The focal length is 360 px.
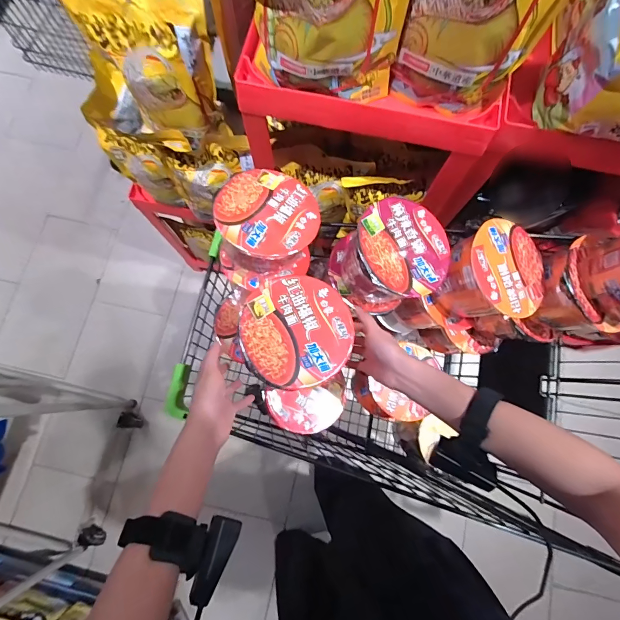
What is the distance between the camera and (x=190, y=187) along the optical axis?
0.737 metres

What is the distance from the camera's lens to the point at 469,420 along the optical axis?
0.391 meters

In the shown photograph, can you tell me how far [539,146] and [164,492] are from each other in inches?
26.51

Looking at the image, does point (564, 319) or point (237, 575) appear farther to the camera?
point (237, 575)

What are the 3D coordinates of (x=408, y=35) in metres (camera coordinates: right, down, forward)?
(0.112, -0.314, 0.411)

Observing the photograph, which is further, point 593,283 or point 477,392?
point 593,283

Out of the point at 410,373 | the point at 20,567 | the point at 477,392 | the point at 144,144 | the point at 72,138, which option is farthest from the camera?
the point at 72,138

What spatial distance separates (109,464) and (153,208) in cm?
92.6

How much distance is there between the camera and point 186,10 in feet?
1.562

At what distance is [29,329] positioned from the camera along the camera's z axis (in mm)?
1393

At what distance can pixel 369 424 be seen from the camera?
35.40 inches

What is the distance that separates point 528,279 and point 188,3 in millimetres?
608

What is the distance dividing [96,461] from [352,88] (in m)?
1.529

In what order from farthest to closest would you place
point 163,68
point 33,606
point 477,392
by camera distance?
point 33,606 → point 163,68 → point 477,392

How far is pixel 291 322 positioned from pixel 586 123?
429mm

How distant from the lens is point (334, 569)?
1.695 feet

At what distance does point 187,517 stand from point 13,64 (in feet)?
7.254

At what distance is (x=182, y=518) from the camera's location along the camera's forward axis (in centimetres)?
32.2

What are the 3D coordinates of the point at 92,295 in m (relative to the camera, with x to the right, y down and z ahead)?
(-0.870, -0.057, 1.434)

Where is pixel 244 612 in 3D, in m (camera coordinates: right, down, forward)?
(-0.215, 0.990, 1.175)

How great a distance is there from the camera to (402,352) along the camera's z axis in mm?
454

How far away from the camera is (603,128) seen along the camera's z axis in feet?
1.396

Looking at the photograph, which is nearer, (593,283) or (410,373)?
(410,373)
